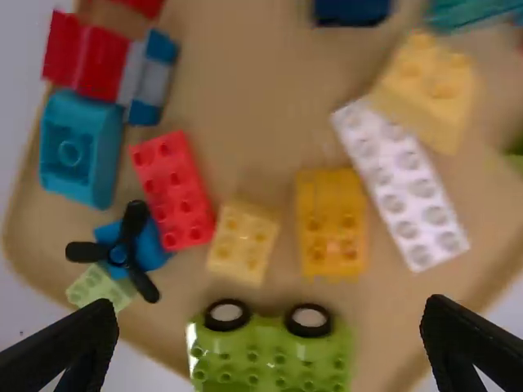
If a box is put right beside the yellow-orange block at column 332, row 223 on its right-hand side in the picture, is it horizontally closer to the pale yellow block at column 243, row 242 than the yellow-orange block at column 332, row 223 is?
no

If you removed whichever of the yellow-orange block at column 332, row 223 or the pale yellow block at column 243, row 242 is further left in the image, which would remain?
the yellow-orange block

